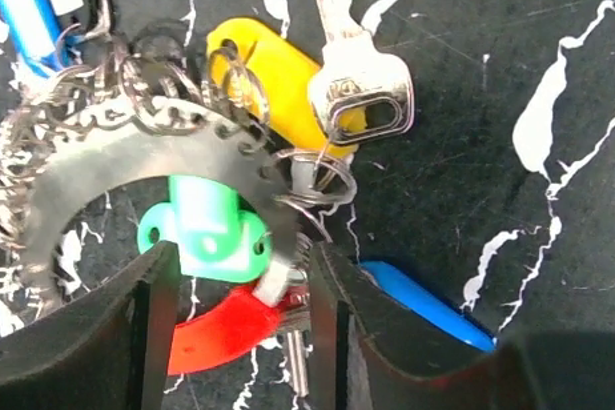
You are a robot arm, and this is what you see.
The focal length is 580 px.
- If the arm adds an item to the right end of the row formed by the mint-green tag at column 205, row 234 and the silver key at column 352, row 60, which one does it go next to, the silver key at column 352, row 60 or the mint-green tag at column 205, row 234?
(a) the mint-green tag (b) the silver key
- (b) the silver key
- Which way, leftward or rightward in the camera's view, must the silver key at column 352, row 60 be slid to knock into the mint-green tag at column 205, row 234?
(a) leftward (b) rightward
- (a) leftward
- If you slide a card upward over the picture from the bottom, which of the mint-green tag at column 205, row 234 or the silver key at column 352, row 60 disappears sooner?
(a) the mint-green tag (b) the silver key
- (a) the mint-green tag
